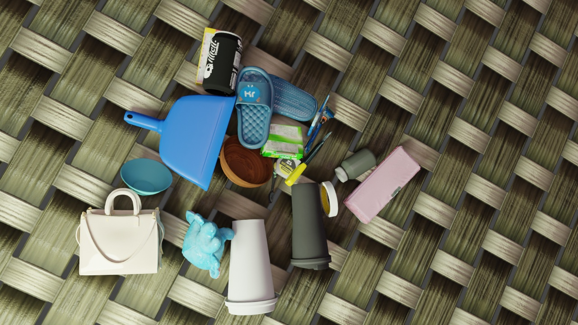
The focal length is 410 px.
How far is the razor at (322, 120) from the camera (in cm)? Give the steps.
Opposite edges: (331, 110), (304, 152)
Physical size across the view ≈ 13.7 cm
Size in the image = sqrt((331 - 304)^2 + (152 - 110)^2) = 50 px
Depth = focal length * physical size / size in the image = 410 * 13.7 / 50 = 112.3 cm
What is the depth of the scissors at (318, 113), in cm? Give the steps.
Opposite edges: (329, 94), (307, 135)
Physical size across the view ≈ 12.4 cm
Size in the image = sqrt((329 - 307)^2 + (135 - 94)^2) = 47 px
Depth = focal length * physical size / size in the image = 410 * 12.4 / 47 = 108.2 cm
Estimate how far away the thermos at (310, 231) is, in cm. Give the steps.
Opposite edges: (311, 182), (310, 269)
Physical size across the view ≈ 22.6 cm
Size in the image = sqrt((311 - 310)^2 + (269 - 182)^2) = 87 px
Depth = focal length * physical size / size in the image = 410 * 22.6 / 87 = 106.5 cm
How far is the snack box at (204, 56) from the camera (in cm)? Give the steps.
Opposite edges: (211, 28), (195, 84)
Physical size across the view ≈ 15.4 cm
Size in the image = sqrt((211 - 195)^2 + (84 - 28)^2) = 58 px
Depth = focal length * physical size / size in the image = 410 * 15.4 / 58 = 108.9 cm
